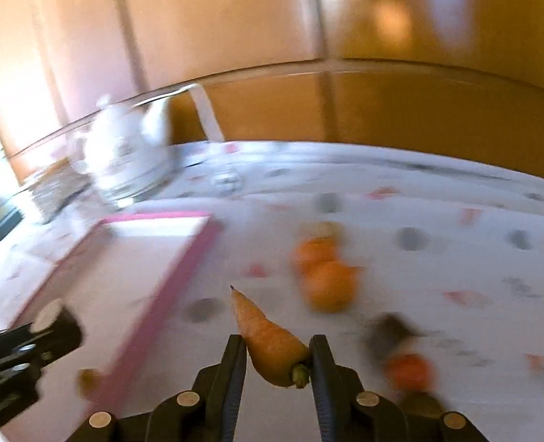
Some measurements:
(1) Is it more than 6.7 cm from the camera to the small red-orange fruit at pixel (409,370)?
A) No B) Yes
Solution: B) Yes
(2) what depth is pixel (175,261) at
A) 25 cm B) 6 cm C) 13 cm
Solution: A) 25 cm
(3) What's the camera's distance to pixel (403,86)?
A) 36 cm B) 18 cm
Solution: A) 36 cm
